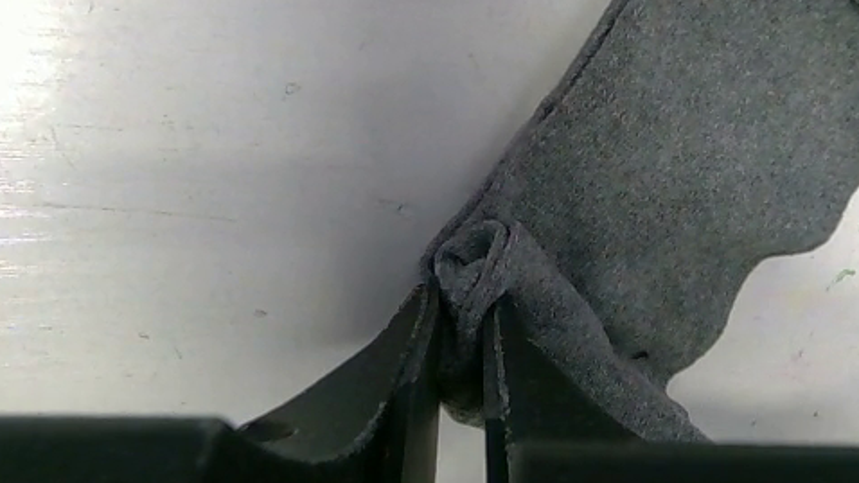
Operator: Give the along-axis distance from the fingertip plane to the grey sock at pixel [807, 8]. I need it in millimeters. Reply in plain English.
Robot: 51 mm along the approach axis.
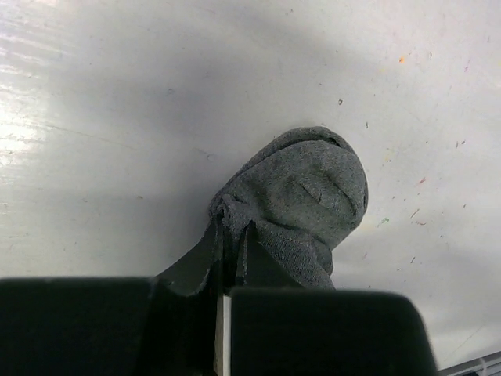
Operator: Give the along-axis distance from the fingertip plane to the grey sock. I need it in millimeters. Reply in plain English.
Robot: 19 mm along the approach axis.
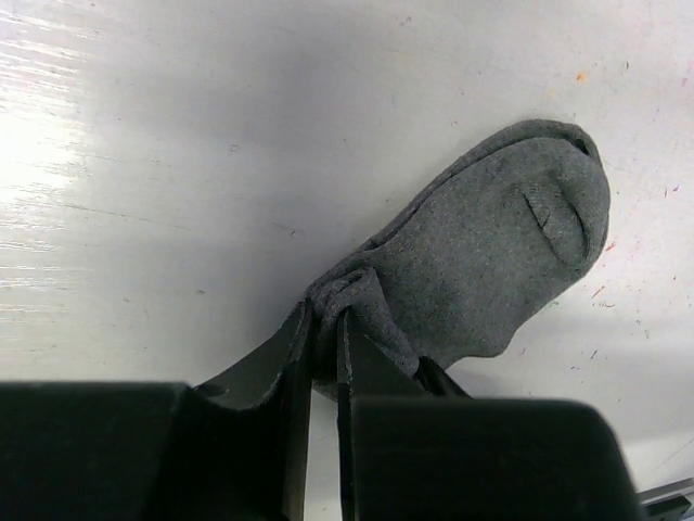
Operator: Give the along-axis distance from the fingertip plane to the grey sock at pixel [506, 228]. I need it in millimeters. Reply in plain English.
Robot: 36 mm along the approach axis.
